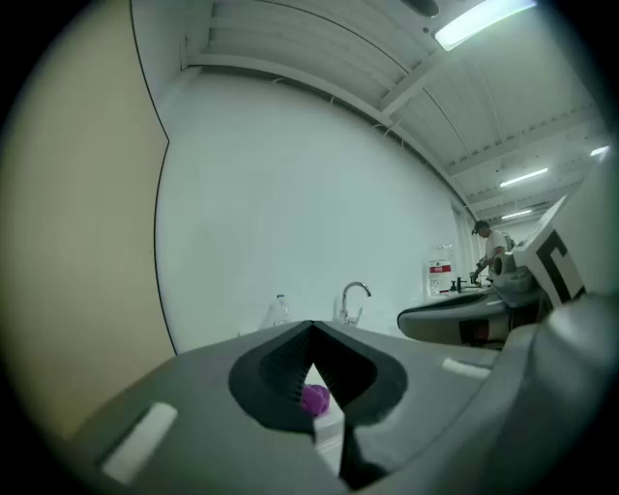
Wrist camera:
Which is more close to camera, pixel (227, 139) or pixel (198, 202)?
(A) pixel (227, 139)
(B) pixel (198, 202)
(B) pixel (198, 202)
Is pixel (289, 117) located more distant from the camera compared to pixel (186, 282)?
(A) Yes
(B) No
(A) Yes
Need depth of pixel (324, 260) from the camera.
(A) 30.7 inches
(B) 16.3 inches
(A) 30.7 inches
